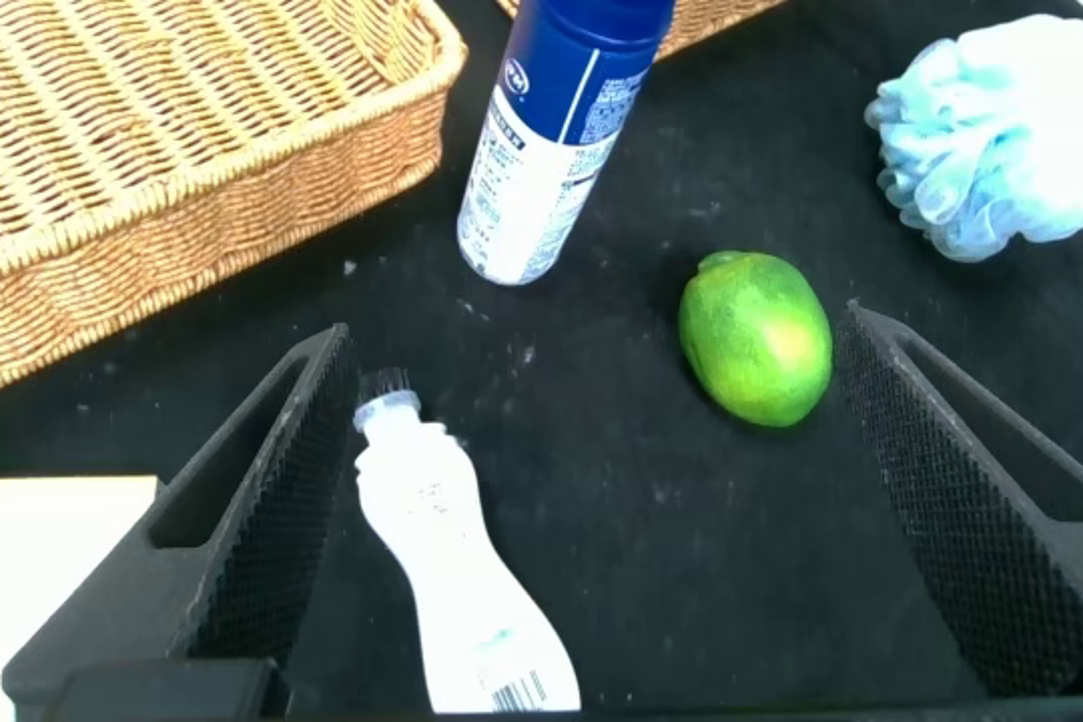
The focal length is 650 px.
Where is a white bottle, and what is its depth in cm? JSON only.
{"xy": [496, 658], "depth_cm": 21.3}
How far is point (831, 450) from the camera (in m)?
0.323
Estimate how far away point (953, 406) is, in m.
0.095
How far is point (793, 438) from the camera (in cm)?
32.0
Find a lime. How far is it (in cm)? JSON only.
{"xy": [753, 319], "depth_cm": 27.3}
